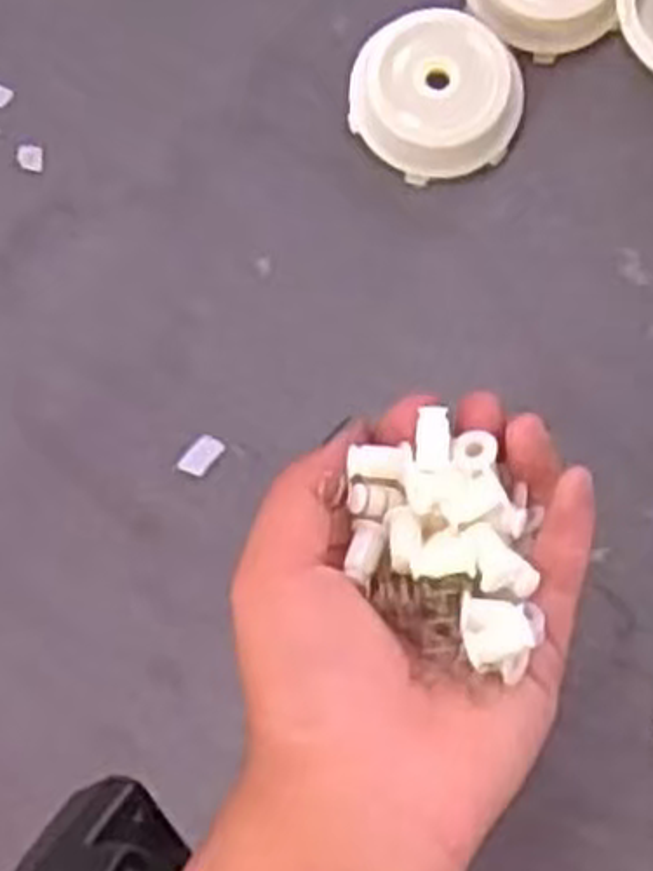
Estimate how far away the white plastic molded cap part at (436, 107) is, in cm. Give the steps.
Endpoints: (436, 7), (436, 181)
Physical size ≈ 5.9 cm
Size in the image = 181 - 7 = 174 px
Focal length ≈ 1310 px
Distance = focal length × physical size / size in the image = 1310 × 5.9 / 174 = 44.4 cm
